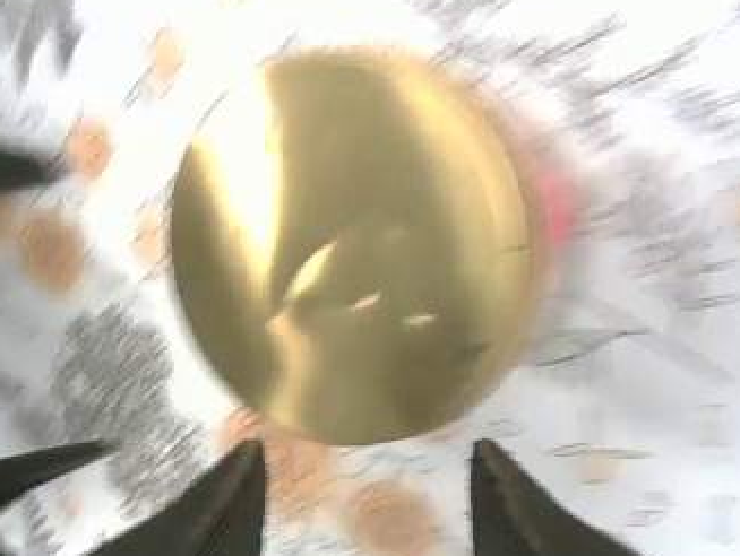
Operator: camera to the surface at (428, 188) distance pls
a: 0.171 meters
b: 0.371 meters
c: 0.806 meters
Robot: a: 0.171 meters
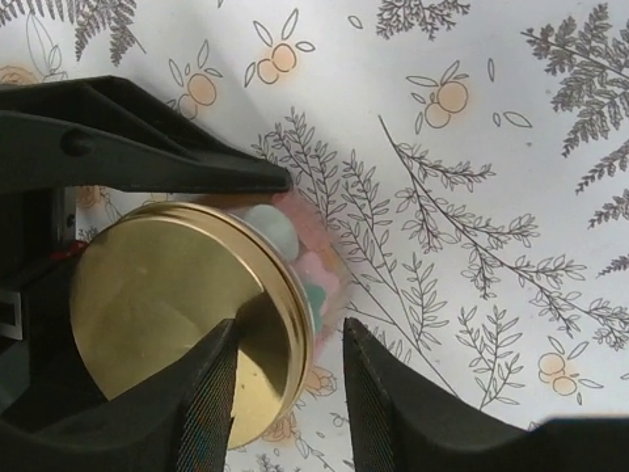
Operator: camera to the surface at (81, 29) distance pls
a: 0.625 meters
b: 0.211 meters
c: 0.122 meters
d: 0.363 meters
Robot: b: 0.211 meters
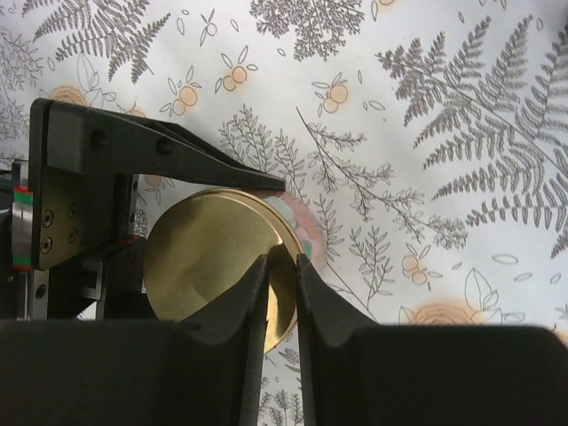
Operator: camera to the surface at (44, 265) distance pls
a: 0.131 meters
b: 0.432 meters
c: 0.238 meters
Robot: a: 0.131 meters
